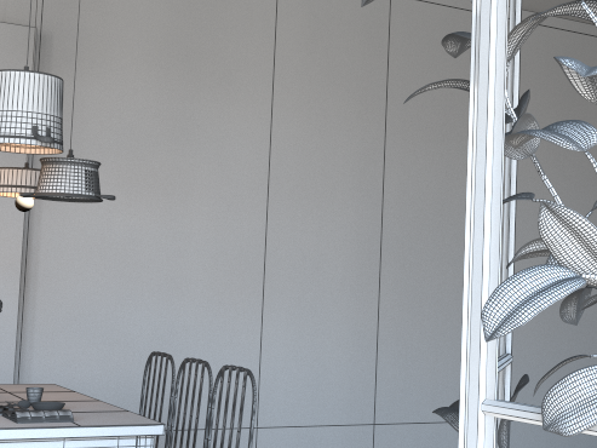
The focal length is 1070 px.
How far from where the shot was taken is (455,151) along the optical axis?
29.1 ft

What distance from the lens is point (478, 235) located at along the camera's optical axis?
151 cm

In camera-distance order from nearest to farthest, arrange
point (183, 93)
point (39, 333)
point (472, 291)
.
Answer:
point (472, 291) → point (39, 333) → point (183, 93)

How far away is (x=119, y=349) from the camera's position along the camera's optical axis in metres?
7.61

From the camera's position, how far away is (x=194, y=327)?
7.85 meters

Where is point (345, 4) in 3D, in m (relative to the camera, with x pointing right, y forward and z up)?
(0.38, 8.50, 1.74)

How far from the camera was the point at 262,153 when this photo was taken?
8.13 metres

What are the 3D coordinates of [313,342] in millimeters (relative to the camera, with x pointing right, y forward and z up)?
(115, 8239, -902)

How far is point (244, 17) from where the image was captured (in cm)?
812

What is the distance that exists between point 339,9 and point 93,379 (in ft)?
11.1

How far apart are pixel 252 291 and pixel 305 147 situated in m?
1.19

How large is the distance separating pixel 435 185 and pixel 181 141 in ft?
7.17

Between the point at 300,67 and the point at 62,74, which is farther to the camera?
the point at 300,67

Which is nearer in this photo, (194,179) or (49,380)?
(49,380)

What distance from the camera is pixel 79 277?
7513mm

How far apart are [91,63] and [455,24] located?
10.2 feet

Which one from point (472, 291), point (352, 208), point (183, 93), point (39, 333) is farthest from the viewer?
point (352, 208)

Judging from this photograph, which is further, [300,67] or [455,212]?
[455,212]

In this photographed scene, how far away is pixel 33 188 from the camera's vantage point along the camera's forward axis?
5233mm

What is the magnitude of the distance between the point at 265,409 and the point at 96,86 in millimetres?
2644

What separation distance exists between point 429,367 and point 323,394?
97 cm

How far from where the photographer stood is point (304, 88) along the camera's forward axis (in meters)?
8.31

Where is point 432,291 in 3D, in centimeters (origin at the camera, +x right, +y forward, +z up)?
(110, 873, -55)
